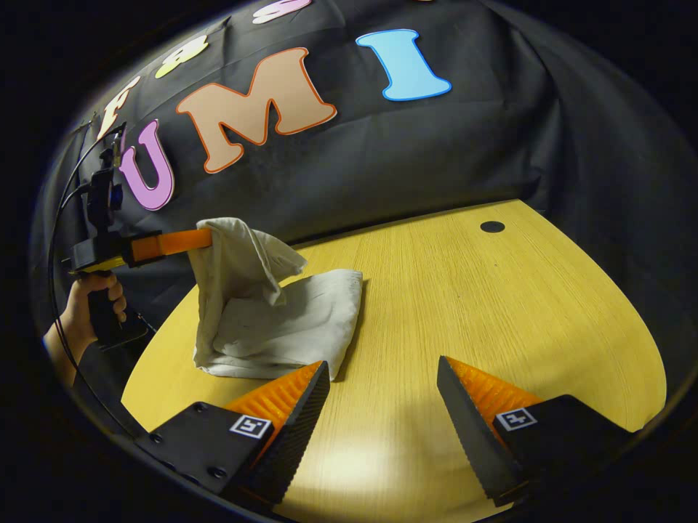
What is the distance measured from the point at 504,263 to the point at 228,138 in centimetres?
67.3

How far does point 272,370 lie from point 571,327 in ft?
1.36

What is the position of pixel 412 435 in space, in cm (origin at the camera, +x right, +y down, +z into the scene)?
(5.8, 20.6, 17.0)

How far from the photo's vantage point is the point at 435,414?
183 mm

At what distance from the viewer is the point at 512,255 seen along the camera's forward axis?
328mm

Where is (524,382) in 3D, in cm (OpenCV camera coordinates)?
(18.3, 14.9, 16.3)

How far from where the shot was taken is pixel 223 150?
0.46 metres

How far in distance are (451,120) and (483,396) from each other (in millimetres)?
554

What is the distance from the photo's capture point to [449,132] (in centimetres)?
40.8

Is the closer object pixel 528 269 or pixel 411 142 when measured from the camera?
pixel 528 269

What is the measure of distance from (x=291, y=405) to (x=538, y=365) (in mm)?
257

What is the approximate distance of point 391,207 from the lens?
553mm

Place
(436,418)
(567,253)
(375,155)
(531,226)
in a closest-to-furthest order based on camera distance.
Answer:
(436,418)
(567,253)
(531,226)
(375,155)

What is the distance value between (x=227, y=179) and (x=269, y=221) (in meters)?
0.18

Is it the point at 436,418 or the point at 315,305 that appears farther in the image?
the point at 315,305

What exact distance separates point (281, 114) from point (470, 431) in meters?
0.64

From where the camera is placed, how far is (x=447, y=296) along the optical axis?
318mm

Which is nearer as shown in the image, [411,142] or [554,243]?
[554,243]

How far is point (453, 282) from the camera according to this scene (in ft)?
1.11

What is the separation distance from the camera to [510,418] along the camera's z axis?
54mm

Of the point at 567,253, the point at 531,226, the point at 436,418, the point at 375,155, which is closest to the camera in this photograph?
the point at 436,418

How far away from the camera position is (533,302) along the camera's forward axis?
0.788 ft

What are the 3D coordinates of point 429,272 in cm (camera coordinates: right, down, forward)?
(13.7, 2.0, 38.1)
